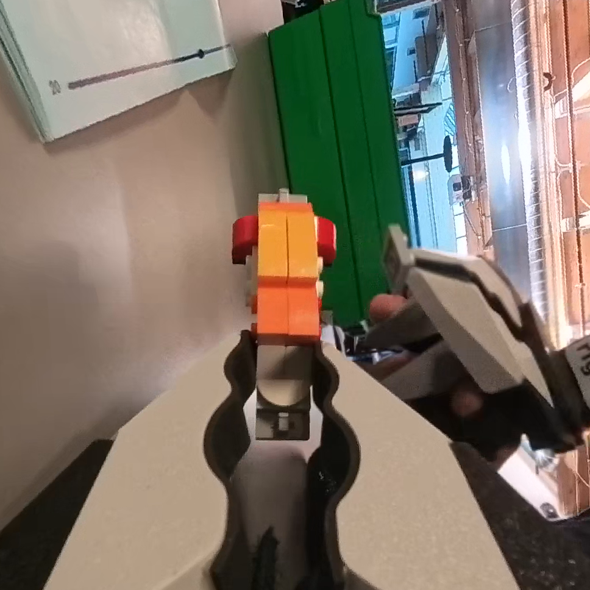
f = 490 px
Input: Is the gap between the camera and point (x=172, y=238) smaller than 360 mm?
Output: yep
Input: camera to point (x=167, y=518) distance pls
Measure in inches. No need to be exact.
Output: about 3 in
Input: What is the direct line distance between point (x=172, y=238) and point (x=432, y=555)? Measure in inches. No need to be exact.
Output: about 5 in
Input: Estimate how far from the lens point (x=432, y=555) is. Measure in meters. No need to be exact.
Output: about 0.07 m
